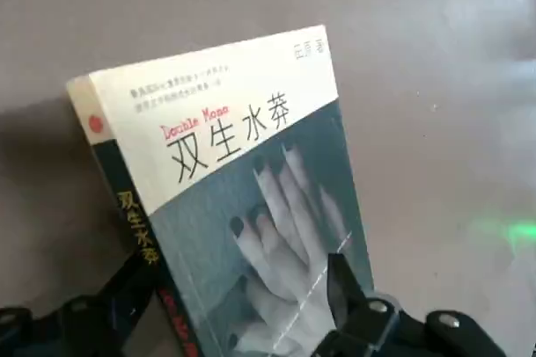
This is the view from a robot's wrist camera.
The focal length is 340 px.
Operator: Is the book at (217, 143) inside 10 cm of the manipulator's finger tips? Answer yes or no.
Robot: Yes.
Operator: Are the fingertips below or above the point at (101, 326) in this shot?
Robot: Above.
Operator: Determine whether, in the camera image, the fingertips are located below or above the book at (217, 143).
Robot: Below.
